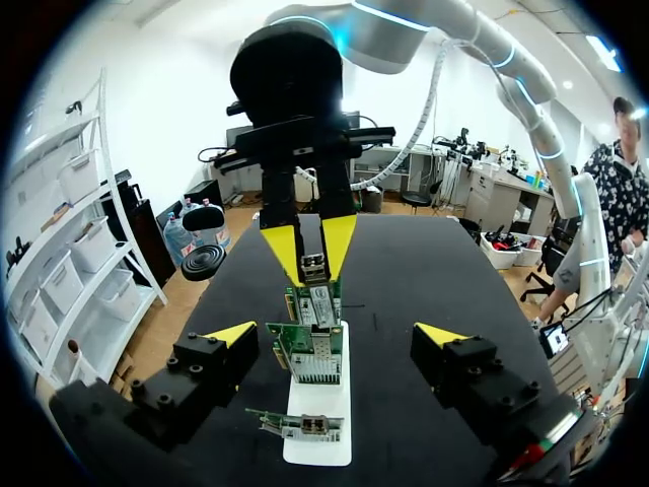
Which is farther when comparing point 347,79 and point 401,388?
point 347,79

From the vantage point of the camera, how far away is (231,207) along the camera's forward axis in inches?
108.78

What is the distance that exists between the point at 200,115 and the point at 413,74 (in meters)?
2.854

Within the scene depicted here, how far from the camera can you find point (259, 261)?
1.576 ft

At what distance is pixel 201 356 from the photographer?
0.056m

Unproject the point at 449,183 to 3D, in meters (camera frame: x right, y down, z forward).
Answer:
(1.509, -0.847, 2.402)

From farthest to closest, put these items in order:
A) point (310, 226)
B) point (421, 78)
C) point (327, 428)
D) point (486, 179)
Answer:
point (421, 78)
point (486, 179)
point (310, 226)
point (327, 428)

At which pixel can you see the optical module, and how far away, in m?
(314, 268), 0.123 m

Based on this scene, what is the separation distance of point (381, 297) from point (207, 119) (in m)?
3.059

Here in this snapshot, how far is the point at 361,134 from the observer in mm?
141

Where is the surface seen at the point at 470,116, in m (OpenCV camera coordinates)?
(1.967, -1.909, 2.177)

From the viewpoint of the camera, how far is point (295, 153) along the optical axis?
145 mm

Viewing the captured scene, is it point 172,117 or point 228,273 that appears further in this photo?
point 172,117

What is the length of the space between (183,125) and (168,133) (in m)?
0.257

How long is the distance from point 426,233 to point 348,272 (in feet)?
0.929

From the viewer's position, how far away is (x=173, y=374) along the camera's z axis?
0.046 meters

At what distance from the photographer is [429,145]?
252.7 cm

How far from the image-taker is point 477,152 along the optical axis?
1.590 m
